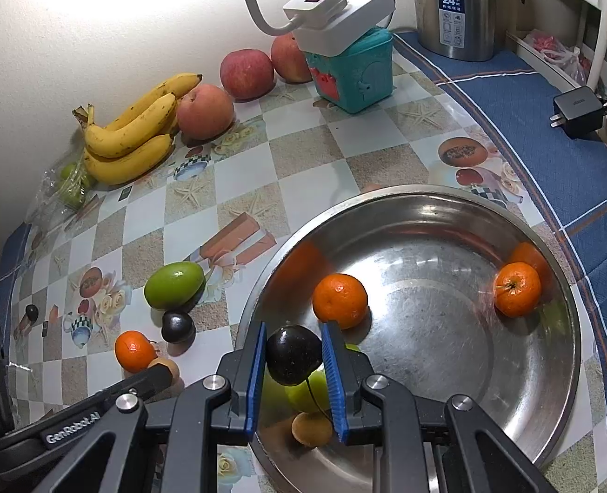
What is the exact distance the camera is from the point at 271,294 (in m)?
0.19

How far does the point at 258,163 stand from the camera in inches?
11.24

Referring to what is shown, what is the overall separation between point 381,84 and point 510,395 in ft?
1.02

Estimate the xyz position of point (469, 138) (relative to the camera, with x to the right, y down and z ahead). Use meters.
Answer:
(0.167, -0.109, 0.237)

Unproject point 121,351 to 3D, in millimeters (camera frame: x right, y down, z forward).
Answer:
(-150, 87, 190)

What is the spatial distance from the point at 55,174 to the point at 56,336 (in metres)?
0.35

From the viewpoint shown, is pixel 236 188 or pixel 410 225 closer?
pixel 410 225

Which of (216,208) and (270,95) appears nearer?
(216,208)

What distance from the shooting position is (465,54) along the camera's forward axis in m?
0.29

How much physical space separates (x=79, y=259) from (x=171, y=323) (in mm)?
236

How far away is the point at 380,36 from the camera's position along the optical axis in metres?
0.22

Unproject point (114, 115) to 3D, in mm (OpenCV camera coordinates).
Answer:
(-324, -232, 377)

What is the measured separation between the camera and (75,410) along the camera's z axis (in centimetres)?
8.3

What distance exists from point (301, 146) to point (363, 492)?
0.31 metres

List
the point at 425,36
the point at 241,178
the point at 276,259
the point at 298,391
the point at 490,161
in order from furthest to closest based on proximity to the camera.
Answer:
1. the point at 425,36
2. the point at 241,178
3. the point at 490,161
4. the point at 276,259
5. the point at 298,391

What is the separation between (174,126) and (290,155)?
19.5 centimetres

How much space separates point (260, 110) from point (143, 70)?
0.22 m

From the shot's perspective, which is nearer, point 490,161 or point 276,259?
point 276,259

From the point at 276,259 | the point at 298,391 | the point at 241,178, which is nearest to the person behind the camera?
the point at 298,391

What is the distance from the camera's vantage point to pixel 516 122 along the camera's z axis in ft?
0.77

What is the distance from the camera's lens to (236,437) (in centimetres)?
6.3

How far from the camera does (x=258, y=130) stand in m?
0.31

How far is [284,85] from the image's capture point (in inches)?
13.93
